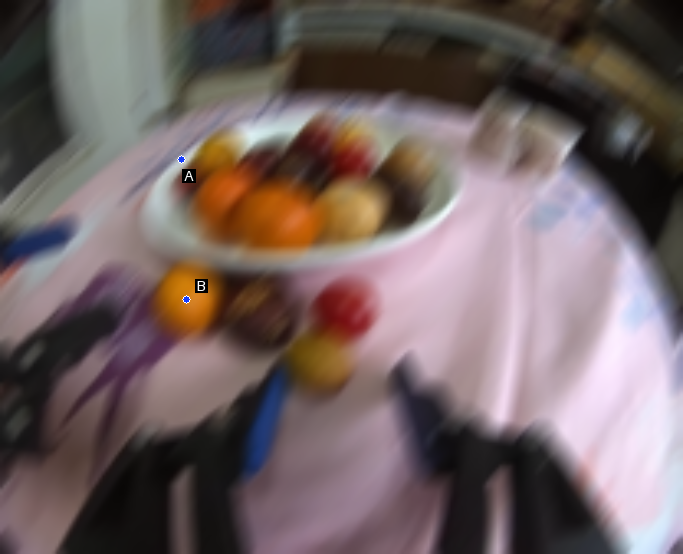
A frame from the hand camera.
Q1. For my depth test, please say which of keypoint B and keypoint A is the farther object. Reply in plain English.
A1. Comparing keypoint B with keypoint A, the object at greater depth is keypoint A.

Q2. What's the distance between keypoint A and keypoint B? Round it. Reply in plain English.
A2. The segment joining keypoint A and keypoint B has a length of 18 centimetres.

